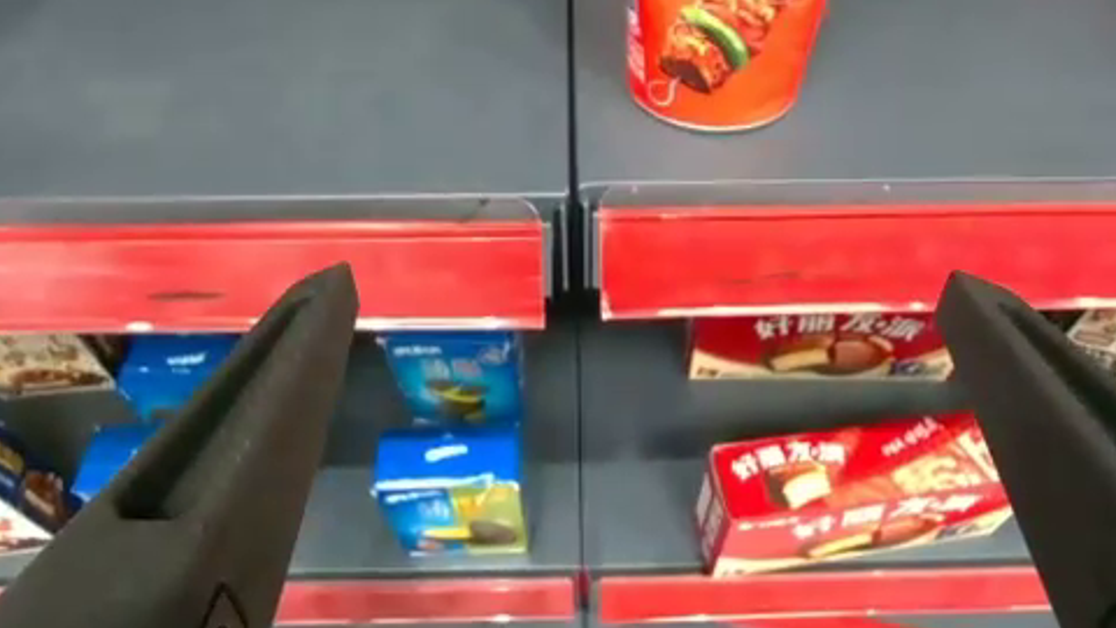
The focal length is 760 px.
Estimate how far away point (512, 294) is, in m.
0.293
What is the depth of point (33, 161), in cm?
28.3
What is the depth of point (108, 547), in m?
0.071
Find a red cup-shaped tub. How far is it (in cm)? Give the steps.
Location: (731, 3)
Edge pixels: (633, 15), (821, 15)
Apparent size = 821 - 633 = 188 px
Real size ~ 7.1 cm
Depth = focal length * real size / apparent size = 760 * 7.1 / 188 = 28.7 cm
